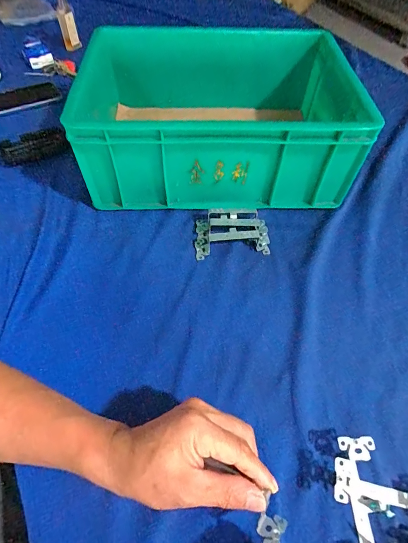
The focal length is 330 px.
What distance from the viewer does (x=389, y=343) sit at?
390 mm

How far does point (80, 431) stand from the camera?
0.928 ft

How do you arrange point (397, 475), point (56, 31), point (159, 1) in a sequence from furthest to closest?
point (159, 1) → point (56, 31) → point (397, 475)

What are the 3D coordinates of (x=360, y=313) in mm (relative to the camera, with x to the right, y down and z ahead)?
(197, 53, 412)

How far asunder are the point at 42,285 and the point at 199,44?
488 mm

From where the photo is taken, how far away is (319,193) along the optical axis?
0.50 meters

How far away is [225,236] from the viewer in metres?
0.45

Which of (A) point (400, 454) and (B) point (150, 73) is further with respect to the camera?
(B) point (150, 73)

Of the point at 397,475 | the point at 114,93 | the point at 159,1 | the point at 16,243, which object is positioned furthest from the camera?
the point at 159,1

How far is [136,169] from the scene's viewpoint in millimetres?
457

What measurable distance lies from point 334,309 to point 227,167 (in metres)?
0.24

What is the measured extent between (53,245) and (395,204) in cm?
53.2

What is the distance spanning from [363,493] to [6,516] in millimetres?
396

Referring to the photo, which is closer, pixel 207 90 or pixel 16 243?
pixel 16 243

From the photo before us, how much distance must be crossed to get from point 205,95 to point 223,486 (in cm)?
66.9

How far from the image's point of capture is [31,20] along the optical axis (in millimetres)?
881

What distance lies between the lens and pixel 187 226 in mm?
489

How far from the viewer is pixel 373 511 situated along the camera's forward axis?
0.30 m

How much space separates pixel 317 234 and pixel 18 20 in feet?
3.29

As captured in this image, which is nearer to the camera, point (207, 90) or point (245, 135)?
point (245, 135)

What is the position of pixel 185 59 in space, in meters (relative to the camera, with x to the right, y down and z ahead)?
(-0.034, -0.387, 0.594)

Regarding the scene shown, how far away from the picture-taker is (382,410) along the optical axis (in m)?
0.35

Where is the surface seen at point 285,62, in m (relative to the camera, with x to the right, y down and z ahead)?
(0.153, -0.392, 0.611)
